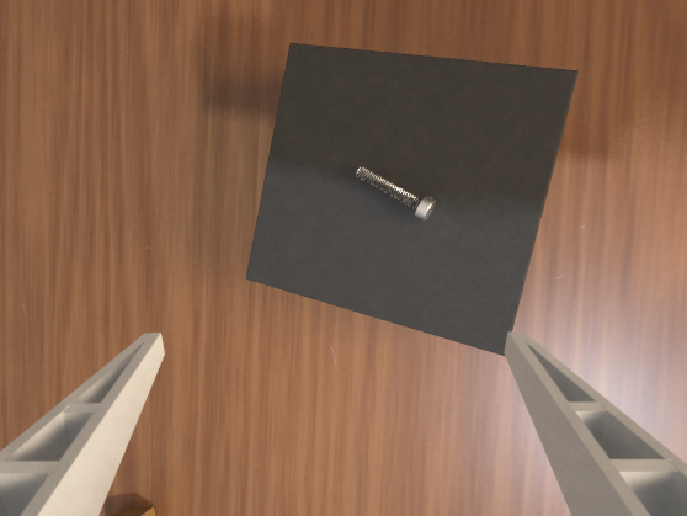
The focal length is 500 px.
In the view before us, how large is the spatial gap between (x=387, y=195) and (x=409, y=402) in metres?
0.113

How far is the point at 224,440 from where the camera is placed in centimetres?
29.8

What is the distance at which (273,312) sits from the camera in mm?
282

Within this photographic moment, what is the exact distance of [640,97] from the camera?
0.214 meters

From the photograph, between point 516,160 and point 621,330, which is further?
point 621,330

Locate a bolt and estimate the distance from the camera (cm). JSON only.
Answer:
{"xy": [399, 193], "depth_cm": 19.4}

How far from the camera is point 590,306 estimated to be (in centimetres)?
22.5

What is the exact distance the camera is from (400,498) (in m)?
0.261

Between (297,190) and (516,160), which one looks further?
(297,190)

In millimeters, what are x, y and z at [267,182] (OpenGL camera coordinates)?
(-34, 34, -222)

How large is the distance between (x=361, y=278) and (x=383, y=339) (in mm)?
62

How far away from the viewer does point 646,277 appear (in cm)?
21.7

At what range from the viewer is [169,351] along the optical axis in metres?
0.309

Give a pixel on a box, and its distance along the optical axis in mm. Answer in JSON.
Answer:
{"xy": [424, 149], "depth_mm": 197}

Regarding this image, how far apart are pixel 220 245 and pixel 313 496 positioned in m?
0.150

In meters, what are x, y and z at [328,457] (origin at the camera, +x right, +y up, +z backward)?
(-0.009, -0.108, -0.274)

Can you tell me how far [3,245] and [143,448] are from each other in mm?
181

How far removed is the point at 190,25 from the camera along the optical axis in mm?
292
